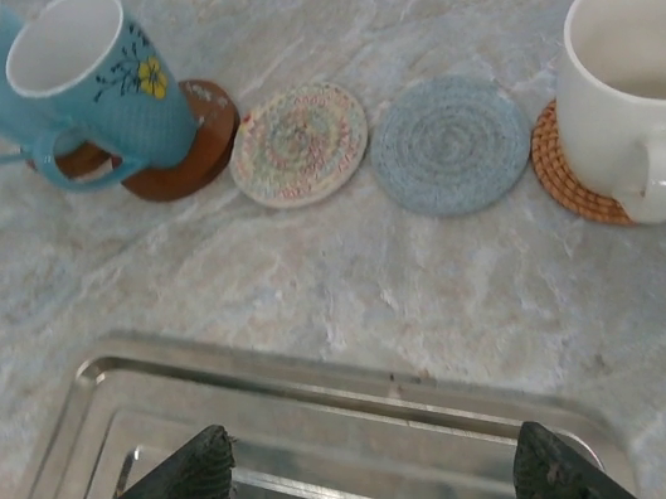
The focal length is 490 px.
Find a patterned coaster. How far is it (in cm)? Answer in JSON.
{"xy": [451, 140], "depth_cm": 32.9}
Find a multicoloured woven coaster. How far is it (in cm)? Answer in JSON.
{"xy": [300, 144], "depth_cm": 36.0}
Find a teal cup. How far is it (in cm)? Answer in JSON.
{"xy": [112, 92], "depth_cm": 29.2}
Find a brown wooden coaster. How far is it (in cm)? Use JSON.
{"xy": [213, 106], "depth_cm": 38.8}
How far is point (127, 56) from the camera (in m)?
0.29
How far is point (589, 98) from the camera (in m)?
0.21
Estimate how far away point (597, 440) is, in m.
0.24
